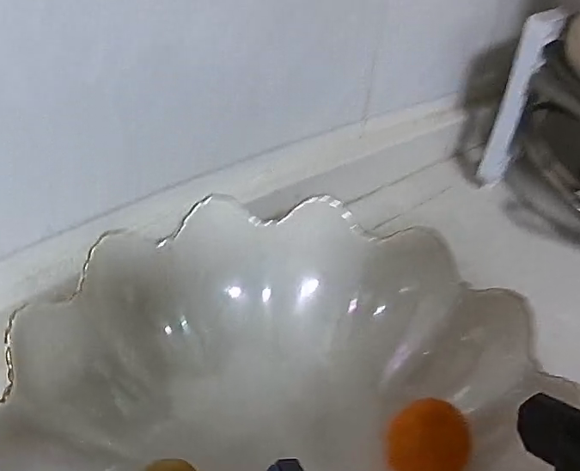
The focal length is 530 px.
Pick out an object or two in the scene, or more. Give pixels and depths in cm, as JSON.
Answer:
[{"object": "scalloped bowl", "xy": [309, 300], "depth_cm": 29.7}]

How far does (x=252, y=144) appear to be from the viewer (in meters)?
0.333

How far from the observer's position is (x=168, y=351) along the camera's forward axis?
0.266 metres

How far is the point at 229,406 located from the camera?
0.265 meters

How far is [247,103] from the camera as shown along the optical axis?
0.309 m

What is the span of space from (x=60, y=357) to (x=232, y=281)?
10.2 centimetres

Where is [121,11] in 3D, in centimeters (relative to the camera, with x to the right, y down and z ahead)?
(-6.9, -10.5, 21.8)

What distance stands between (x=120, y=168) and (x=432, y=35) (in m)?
0.274

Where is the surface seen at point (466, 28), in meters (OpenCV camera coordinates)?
(0.164, -0.182, 0.424)

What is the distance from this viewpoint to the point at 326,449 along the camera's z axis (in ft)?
0.843

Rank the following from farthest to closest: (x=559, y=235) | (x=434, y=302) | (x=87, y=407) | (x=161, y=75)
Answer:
(x=559, y=235) → (x=434, y=302) → (x=161, y=75) → (x=87, y=407)

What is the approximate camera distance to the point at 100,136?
0.251 m

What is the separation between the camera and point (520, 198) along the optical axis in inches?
18.88

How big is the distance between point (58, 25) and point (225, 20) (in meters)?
0.091

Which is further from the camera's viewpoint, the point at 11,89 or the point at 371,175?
the point at 371,175

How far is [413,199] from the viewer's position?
17.38 inches

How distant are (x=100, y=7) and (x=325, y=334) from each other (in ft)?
0.675

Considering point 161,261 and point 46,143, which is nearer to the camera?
point 46,143
